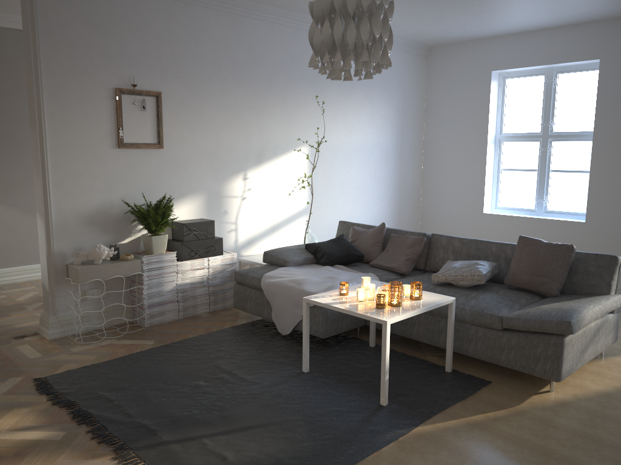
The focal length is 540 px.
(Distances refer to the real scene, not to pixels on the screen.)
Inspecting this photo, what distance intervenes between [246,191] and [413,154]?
9.16 feet

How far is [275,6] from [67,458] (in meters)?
4.22

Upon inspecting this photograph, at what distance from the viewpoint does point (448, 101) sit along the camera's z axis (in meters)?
6.90

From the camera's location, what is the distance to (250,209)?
5.32 meters

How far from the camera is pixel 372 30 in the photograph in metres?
2.13

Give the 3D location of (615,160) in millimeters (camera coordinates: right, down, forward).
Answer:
(3173, -835, 5588)

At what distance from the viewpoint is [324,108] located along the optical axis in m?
5.86

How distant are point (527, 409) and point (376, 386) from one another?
86cm

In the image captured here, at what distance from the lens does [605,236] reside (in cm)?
574

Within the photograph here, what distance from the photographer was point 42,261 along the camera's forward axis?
13.5 ft

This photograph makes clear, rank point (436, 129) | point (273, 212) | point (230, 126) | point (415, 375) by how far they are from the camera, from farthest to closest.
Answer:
point (436, 129) → point (273, 212) → point (230, 126) → point (415, 375)

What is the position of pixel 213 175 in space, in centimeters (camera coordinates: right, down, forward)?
(-89, -60, 497)

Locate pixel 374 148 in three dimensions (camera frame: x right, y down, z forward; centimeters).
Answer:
(78, -113, 654)

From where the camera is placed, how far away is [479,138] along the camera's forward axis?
262 inches

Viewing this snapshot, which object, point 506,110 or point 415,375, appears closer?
point 415,375

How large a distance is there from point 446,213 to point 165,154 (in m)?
3.95

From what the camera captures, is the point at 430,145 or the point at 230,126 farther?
the point at 430,145

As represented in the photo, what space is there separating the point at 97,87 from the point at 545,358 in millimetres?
3689

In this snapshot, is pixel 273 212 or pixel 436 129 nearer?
pixel 273 212

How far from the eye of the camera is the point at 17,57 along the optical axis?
5624mm

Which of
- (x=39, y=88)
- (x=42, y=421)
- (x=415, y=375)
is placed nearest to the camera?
(x=42, y=421)

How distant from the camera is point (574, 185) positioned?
615 centimetres

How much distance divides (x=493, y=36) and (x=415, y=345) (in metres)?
4.15
